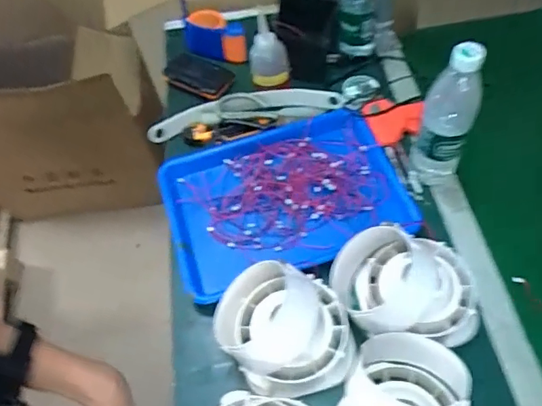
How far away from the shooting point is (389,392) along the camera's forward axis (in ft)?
1.709

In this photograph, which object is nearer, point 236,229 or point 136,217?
point 236,229

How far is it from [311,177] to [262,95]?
17.9 cm

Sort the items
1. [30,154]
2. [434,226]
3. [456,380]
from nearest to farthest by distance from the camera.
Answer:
[456,380] → [434,226] → [30,154]

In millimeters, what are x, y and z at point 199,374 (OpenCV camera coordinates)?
(-90, 215, 619)

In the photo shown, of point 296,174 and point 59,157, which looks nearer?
point 296,174

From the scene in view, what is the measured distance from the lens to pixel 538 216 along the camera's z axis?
745 millimetres

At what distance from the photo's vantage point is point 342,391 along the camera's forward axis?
568mm

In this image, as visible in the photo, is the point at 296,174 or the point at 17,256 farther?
the point at 17,256

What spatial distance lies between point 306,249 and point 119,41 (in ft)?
3.505

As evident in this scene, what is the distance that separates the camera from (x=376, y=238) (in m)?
0.616

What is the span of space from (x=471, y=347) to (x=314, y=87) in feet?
1.509

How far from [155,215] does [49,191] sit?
32.5cm

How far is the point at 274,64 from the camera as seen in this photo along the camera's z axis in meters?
0.803

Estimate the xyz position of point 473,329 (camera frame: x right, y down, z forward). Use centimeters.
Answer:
(23.8, 14.9, 57.1)

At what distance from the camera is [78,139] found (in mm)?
1389

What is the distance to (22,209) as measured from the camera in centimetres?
156.0

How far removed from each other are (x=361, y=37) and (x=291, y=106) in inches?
7.10

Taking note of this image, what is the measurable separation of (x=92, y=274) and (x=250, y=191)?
3.472ft

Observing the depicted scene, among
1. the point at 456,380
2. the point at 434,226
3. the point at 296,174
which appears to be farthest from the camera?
the point at 296,174

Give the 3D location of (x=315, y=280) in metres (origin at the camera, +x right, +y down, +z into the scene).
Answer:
(0.054, 0.095, 0.602)

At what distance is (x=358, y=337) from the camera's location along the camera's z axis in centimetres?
58.6

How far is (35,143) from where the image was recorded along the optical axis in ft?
4.603
